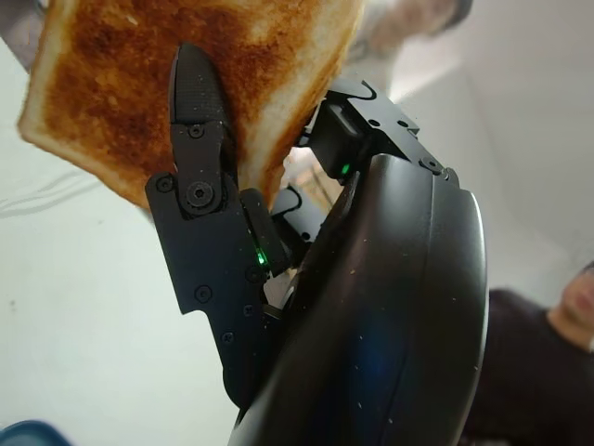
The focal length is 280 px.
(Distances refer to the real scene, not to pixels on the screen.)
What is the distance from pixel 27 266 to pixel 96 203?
146 mm

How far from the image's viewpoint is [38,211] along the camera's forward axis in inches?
13.53

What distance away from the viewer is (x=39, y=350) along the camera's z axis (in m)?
0.267

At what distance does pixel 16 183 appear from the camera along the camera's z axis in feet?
1.109

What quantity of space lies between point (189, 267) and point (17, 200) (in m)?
0.395

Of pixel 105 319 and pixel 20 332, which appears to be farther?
pixel 105 319

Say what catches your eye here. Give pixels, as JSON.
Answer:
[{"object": "toast", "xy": [120, 65]}]

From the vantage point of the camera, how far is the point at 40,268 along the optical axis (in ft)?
1.019

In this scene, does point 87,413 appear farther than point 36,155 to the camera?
No

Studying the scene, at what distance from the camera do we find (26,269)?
0.297 metres

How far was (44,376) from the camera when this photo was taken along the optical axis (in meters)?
0.259

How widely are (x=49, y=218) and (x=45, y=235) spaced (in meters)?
0.028

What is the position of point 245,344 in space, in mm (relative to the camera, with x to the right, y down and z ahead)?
(-10, 31, 69)

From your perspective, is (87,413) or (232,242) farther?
(87,413)

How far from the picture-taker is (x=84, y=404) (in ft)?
0.910

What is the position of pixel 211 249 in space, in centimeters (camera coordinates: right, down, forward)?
(-2.0, 0.8, 7.3)

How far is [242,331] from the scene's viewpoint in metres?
0.069
